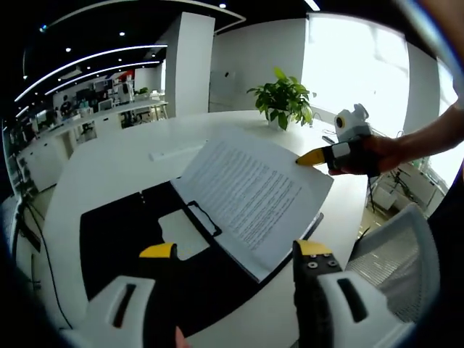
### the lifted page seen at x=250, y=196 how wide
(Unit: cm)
18.5 cm

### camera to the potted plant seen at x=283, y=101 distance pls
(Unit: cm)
73.8 cm

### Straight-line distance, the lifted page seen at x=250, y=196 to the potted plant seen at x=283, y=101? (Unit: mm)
686 mm

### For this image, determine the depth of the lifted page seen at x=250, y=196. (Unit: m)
0.261 m

